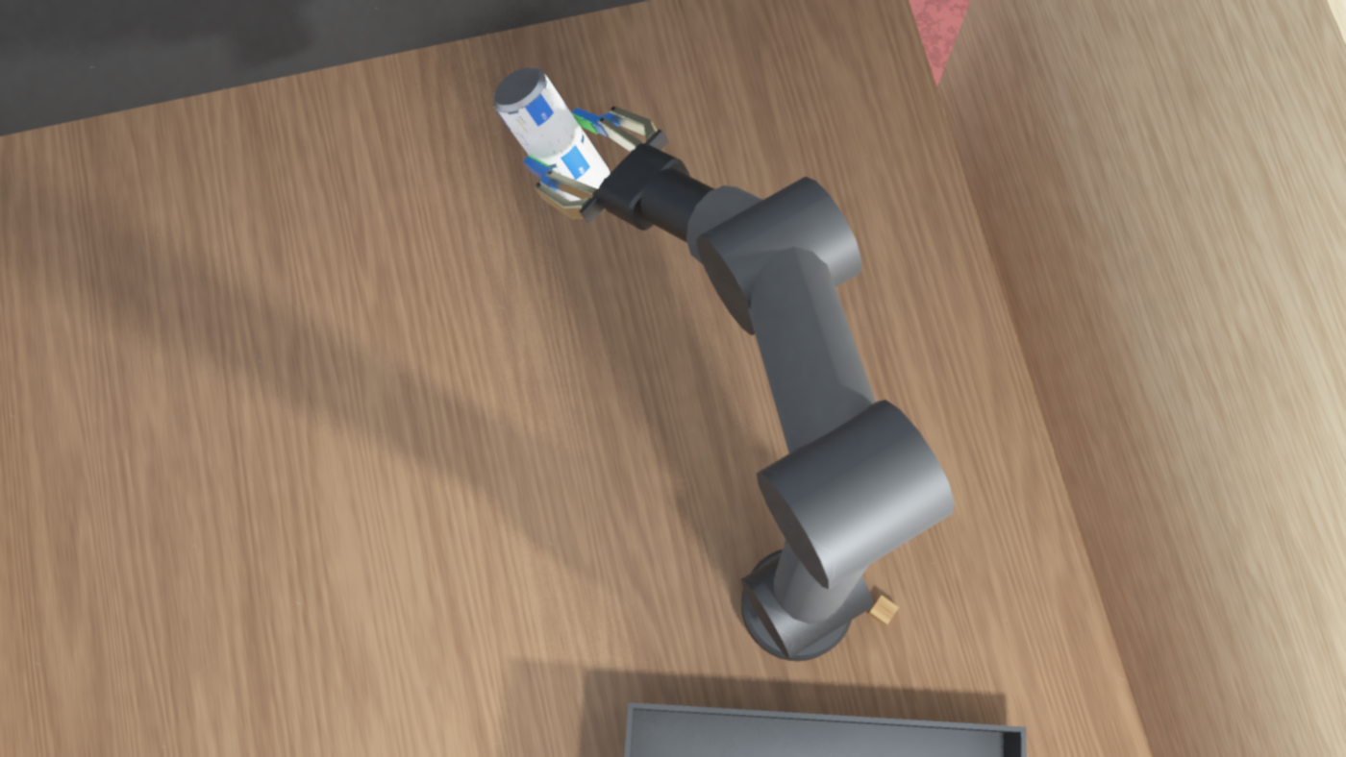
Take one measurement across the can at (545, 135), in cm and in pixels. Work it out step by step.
Real span ≈ 5.1 cm
Edges: (525, 149), (573, 118)
Span in pixels = √((573 - 525)² + (149 - 118)²) = 57 px
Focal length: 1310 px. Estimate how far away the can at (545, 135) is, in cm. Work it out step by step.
Depth = focal length · real span / span in pixels = 1310 · 5.1 / 57 = 117.2 cm
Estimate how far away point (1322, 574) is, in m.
1.197
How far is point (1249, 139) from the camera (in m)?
1.153
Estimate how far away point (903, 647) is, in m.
1.340
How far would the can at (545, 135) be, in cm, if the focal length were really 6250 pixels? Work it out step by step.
Depth = focal length · real span / span in pixels = 6250 · 5.1 / 57 = 559.2 cm
